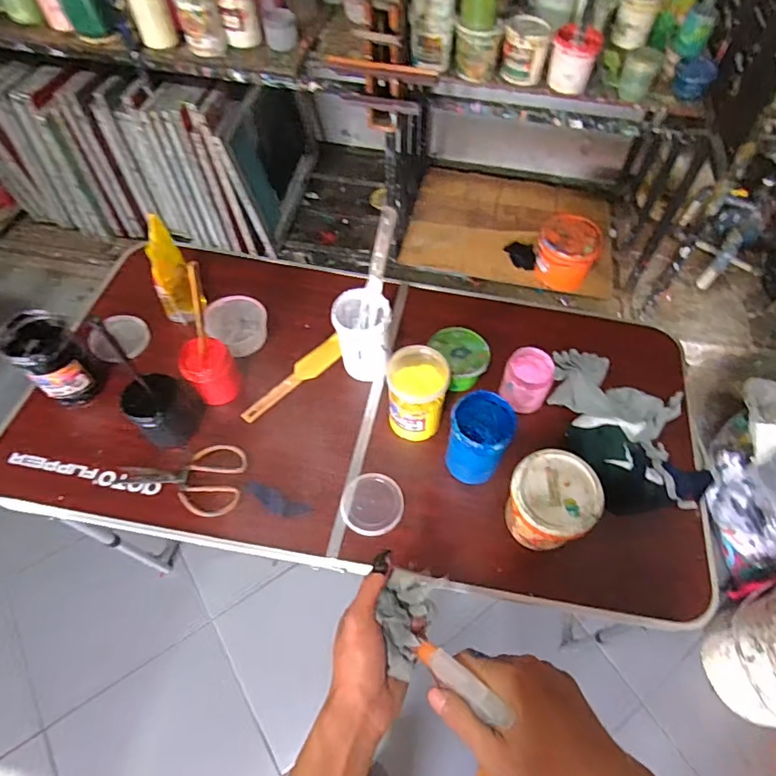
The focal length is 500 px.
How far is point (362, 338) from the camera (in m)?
0.86
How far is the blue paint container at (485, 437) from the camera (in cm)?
81.5
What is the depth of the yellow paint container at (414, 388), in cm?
85.4
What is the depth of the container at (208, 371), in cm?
87.1
